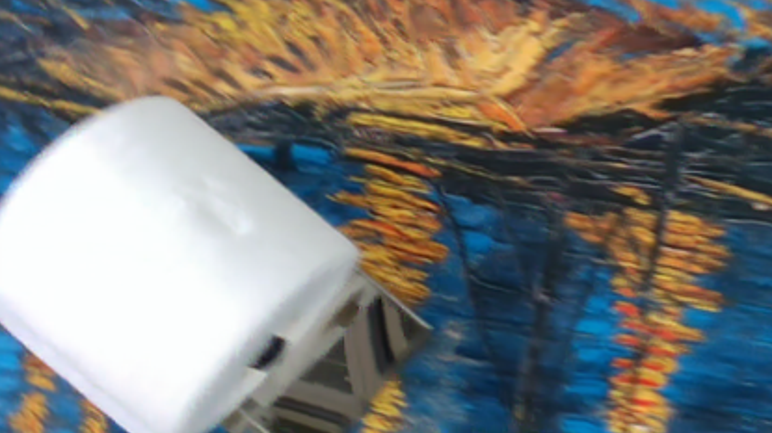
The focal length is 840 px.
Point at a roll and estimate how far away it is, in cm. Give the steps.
Pixel: (160, 261)
Edge pixels: (33, 162), (258, 354)
Size in pixels = √((258 - 33)² + (354 - 162)²) = 296 px
Real size ≈ 11.2 cm
Distance = focal length · real size / size in pixels = 840 · 11.2 / 296 = 31.8 cm
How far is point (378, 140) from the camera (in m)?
0.431
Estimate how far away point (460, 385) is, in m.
0.429
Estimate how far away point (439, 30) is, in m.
0.431
